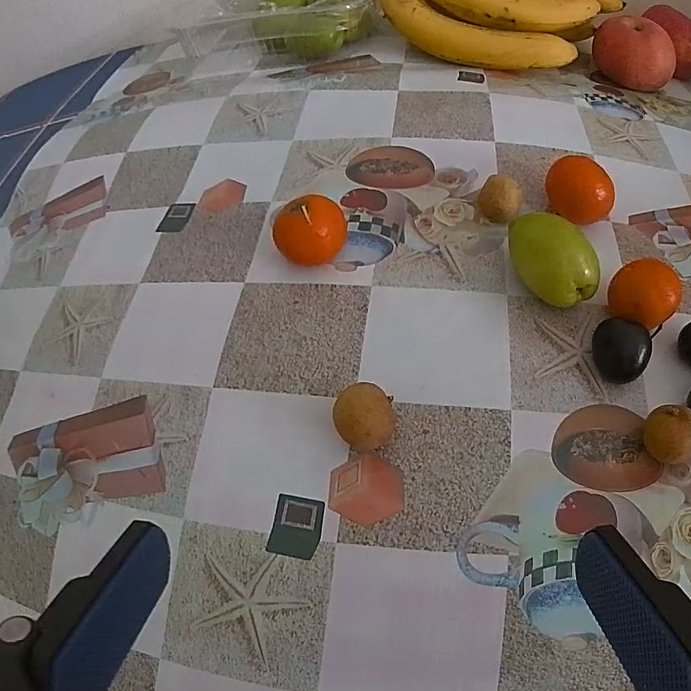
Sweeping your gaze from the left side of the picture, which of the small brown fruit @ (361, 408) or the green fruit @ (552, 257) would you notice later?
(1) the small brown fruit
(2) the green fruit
(2) the green fruit
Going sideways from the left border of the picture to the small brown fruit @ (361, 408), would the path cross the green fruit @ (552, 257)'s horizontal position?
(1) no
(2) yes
(1) no
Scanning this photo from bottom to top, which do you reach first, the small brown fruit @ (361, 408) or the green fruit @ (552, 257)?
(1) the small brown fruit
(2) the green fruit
(1) the small brown fruit
